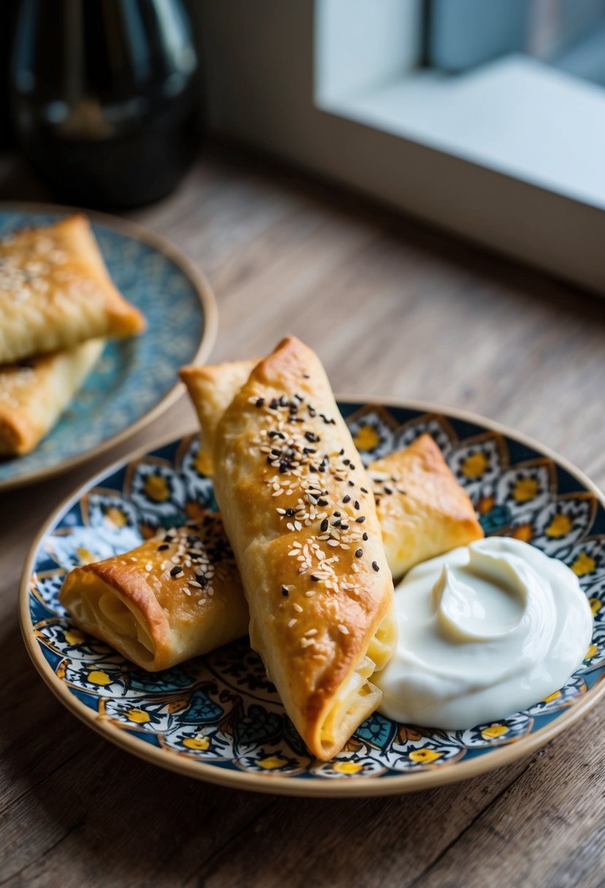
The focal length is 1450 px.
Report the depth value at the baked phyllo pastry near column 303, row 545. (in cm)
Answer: 44.5 centimeters
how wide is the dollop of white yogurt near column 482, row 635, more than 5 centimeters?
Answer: Yes
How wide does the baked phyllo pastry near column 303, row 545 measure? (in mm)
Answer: 45 millimeters
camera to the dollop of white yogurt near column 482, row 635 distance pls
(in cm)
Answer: 43.7 centimeters
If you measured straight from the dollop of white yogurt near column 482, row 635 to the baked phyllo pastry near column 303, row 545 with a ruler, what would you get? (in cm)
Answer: 6.1 centimeters
